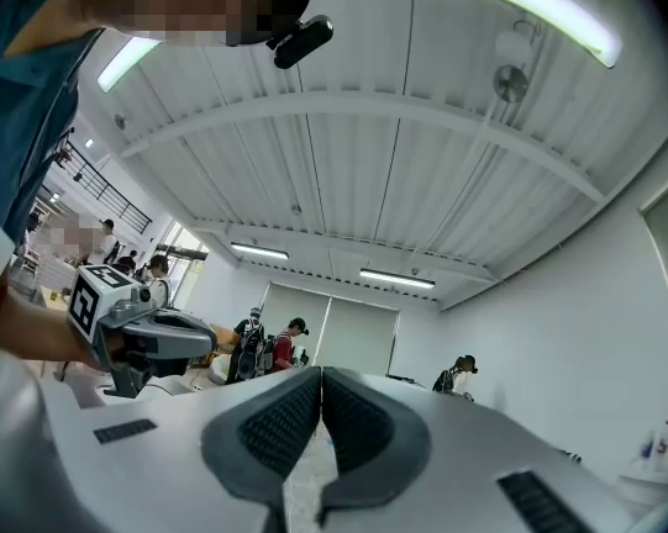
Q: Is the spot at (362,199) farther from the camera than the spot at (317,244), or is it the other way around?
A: spot at (317,244)
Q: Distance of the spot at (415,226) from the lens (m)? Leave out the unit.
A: 2.17
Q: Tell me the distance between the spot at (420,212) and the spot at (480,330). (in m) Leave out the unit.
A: 2.34
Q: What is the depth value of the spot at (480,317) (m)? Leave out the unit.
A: 2.70
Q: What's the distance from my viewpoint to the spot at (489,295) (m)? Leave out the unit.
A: 2.61
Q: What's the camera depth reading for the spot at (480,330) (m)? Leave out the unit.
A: 2.61
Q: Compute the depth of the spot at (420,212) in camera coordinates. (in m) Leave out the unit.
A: 1.96
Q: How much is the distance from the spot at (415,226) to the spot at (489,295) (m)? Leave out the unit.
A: 1.93
